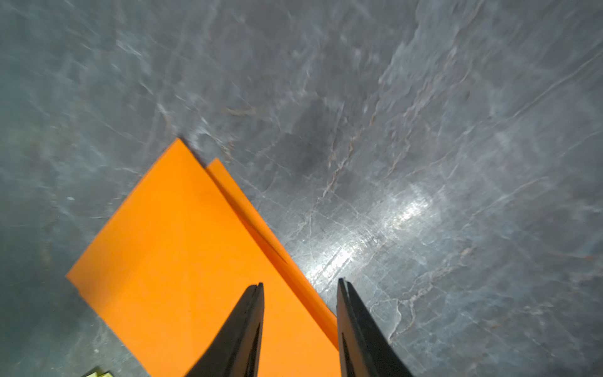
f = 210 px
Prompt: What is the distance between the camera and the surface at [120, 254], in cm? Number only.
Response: 18.2

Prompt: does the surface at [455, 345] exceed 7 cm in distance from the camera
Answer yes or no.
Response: Yes

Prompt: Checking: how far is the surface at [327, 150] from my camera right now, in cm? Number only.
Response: 12.8

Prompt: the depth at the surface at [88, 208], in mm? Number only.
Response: 178

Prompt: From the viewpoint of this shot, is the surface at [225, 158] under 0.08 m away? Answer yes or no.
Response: No

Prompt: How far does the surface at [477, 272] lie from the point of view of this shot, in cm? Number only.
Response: 12.7

